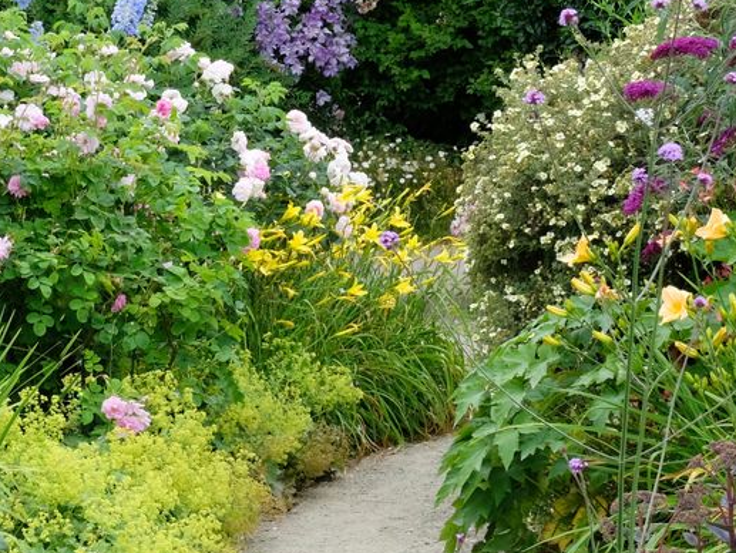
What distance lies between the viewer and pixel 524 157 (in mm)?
6512

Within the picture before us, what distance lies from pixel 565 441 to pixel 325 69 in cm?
775

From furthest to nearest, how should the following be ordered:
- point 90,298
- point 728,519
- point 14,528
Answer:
1. point 90,298
2. point 14,528
3. point 728,519

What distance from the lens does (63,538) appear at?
442 cm

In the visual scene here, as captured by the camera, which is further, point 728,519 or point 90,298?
point 90,298

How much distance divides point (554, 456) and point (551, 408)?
17 centimetres

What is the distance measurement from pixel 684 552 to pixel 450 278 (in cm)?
485

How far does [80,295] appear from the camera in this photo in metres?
5.53

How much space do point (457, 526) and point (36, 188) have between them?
202cm

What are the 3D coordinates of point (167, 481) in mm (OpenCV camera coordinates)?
(-604, 615, 4885)

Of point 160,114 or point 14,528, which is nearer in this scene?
point 14,528

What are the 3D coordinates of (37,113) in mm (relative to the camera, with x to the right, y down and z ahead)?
(-1159, -572, 5715)

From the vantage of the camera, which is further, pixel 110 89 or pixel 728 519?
pixel 110 89

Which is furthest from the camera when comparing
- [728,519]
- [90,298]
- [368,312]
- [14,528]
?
[368,312]

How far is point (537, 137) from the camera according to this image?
261 inches

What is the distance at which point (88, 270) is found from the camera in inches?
219

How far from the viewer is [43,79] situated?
6.02 metres

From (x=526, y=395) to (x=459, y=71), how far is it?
344 inches

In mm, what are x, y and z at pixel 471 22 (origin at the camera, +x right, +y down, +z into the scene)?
(795, -1954, 12727)

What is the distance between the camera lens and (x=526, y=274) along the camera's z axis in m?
6.89

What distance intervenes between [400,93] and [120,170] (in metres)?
7.43

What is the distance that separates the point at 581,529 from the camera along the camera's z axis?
440 cm

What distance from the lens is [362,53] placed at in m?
12.7
